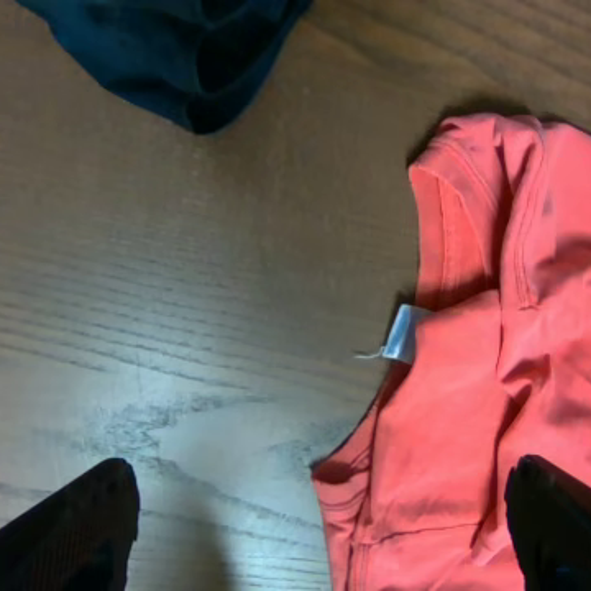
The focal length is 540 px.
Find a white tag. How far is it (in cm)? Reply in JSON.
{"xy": [398, 350], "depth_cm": 29.8}
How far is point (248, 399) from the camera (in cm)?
29.2
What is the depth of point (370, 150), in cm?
28.1
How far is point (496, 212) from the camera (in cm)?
29.1
